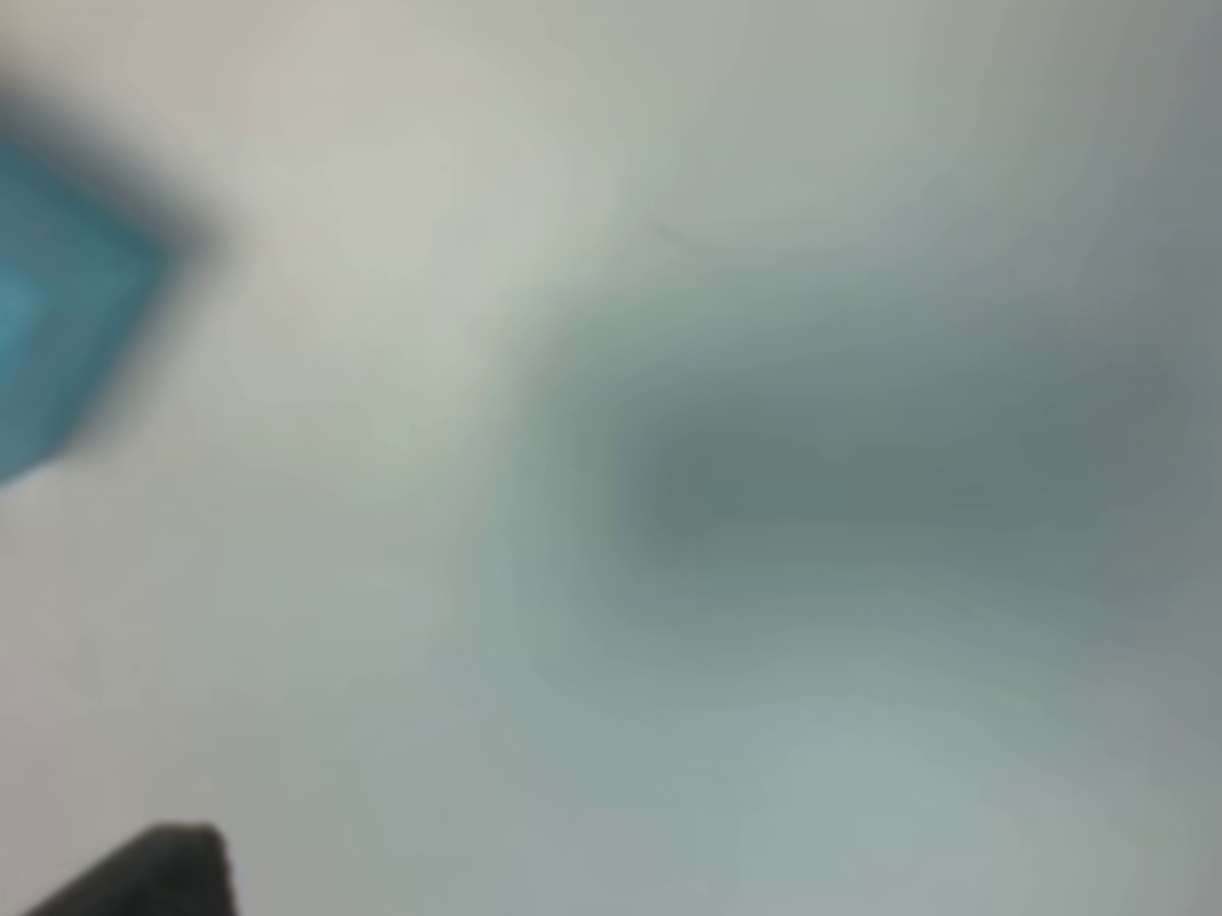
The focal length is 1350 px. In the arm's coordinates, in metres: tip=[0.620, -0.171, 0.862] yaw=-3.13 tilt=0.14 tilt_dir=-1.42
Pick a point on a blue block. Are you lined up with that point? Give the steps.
Blue block: pixel (80, 267)
Spot straight below the gripper: (724, 594)
Gap right in the picture ~ -0.087 m
Gap up in the picture ~ 0.046 m
Picture right, in the arm's axes = (cos(yaw), sin(yaw)) = (cos(-3.13), sin(-3.13)) = (-1.000, -0.012)
Picture up, in the arm's axes = (-sin(yaw), cos(yaw)) = (0.012, -1.000)
Move = gap right * picture right + gap up * picture up = -0.087 * (-1.000, -0.012) + 0.046 * (0.012, -1.000) = (0.088, -0.045) m
Goal = tip + move = (0.620, -0.171) + (0.088, -0.045) = (0.708, -0.216) m
Length of the move = sqrt(0.088**2 + (-0.045)**2) = 0.099 m
Lined up (within 0.02 m)? 0.099 >= 0.02, so no
